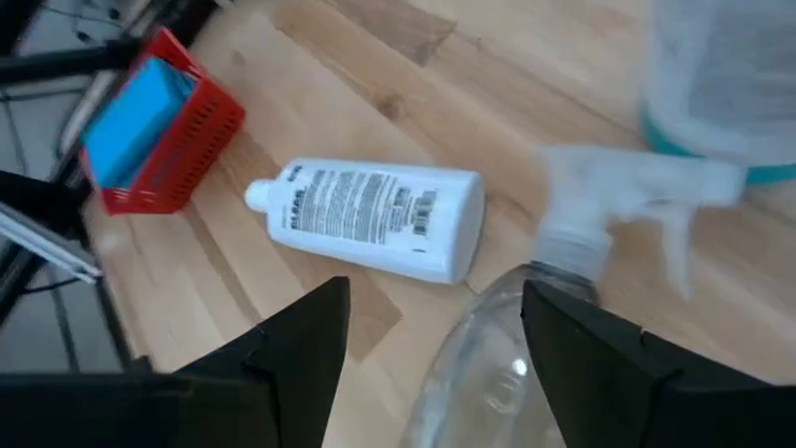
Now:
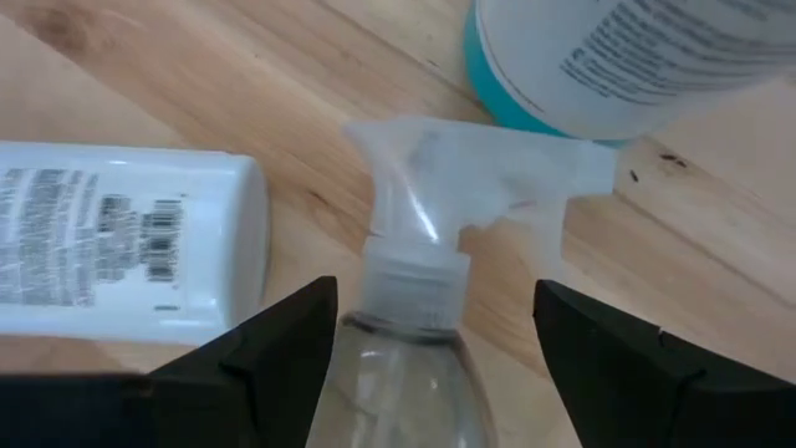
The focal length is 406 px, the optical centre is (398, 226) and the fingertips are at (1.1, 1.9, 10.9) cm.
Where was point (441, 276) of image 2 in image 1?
[588, 243]
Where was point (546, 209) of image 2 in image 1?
[676, 209]
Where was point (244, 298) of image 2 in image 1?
[461, 257]
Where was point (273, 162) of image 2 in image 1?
[491, 180]
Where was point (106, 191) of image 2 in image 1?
[400, 185]
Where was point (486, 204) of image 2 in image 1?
[626, 200]
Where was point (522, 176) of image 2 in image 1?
[656, 183]
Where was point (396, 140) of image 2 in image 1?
[563, 157]
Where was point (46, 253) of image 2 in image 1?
[370, 213]
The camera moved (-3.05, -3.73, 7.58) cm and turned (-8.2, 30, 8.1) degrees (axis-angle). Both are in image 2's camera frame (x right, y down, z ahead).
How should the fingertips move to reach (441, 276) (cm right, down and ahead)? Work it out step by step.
Same point in image 1: (588, 243)
Lens distortion: small
Without the rotation = (588, 243) rotated by (8.2, -30, -8.1) degrees = (360, 174)
Parallax in y = 174 - 276 = -102 px
Pixels from centre = 174 - 226 = -52 px
Depth = (focal length * move down - pixels from centre * move ahead) / parallax = (406 * (-3.73) - (-52) * 7.58) / (-102) = (-1514.38 - (-394.16)) / (-102) = -1120.22 / (-102) = 11.0 cm
Right of the camera = (x - centre x) * depth / focal length = (441 - 398) * 11.0 / 406 = 1.2 cm
Down from the camera = (y - centre y) * depth / focal length = (276 - 226) * 11.0 / 406 = 1.4 cm
Offset = (right, down, depth) - fingertips = (1.2, 1.4, 11.0) - (1.1, 1.9, 10.9) = (0.1, -0.5, 0.1) cm
If I closed now, would that point be between the fingertips? yes
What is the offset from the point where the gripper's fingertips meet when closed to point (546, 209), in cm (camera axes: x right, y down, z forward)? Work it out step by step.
Same point in image 1: (676, 209)
Lens distortion: small
Without the rotation = (676, 209) rotated by (8.2, -30, -8.1) degrees = (424, 138)
Parallax in x = 424 - 546 = -122 px
Pixels from centre = 424 - 398 = 26 px
Depth = (focal length * move right - pixels from centre * move ahead) / parallax = (406 * (-3.05) - 26 * 7.58) / (-122) = (-1238.3 - 197.08) / (-122) = -1435.38 / (-122) = 11.8 cm
Right of the camera = (x - centre x) * depth / focal length = (546 - 398) * 11.8 / 406 = 4.3 cm
Down from the camera = (y - centre y) * depth / focal length = (209 - 226) * 11.8 / 406 = -0.5 cm
Offset = (right, down, depth) - fingertips = (4.3, -0.5, 11.8) - (1.1, 1.9, 10.9) = (3.2, -2.4, 0.9) cm
If I closed now, would that point be between the fingertips? no
